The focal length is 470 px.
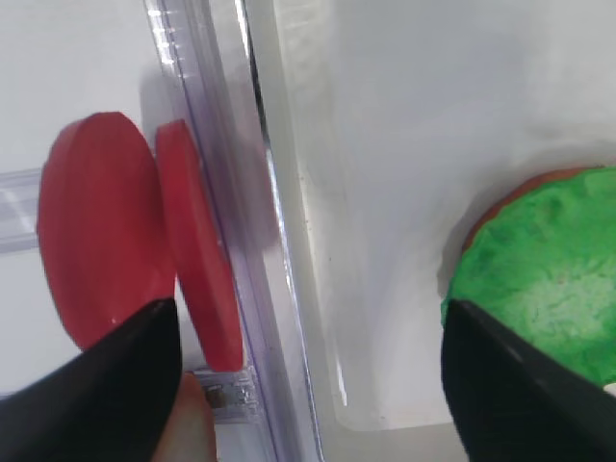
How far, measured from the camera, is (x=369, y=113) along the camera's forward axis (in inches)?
7.29

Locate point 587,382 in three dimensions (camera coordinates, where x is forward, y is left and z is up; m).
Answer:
(0.080, -0.047, -0.029)

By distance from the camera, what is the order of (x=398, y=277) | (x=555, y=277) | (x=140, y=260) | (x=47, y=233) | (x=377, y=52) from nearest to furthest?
(x=47, y=233), (x=140, y=260), (x=377, y=52), (x=555, y=277), (x=398, y=277)

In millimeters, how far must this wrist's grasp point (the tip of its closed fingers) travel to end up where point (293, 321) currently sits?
109

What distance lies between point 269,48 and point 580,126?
127 mm

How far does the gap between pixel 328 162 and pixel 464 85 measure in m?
0.06

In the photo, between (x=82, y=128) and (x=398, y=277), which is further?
(x=398, y=277)

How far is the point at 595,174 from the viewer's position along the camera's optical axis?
0.18 meters

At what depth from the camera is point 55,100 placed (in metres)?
0.18

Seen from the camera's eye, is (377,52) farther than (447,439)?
No

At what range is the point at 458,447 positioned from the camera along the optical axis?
26.4cm

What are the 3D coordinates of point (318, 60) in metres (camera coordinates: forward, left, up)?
(0.176, -0.003, 0.056)

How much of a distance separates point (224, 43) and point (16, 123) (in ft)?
0.28

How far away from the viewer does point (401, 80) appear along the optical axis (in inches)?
7.09

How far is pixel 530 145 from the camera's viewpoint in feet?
0.63

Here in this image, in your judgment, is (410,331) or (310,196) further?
(410,331)

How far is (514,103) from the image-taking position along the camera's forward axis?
18.5 cm

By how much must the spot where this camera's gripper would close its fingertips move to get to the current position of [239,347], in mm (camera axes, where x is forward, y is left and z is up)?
(18, 22, -13)

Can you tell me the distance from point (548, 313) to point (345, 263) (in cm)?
9.1

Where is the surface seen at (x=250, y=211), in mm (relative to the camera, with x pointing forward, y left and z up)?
(202, 25, -1)

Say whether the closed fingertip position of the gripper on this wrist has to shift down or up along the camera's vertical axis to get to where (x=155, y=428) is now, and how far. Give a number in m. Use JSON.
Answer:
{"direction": "down", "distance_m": 0.020}

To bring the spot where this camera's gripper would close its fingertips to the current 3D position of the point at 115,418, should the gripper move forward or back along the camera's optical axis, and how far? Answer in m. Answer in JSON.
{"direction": "back", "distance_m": 0.037}

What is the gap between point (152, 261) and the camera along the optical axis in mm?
162

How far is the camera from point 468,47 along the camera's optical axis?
0.17 metres

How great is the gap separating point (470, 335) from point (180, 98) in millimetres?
134

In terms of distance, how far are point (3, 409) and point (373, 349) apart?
0.19 meters

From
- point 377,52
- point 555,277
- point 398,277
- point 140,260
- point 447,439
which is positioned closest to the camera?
point 140,260
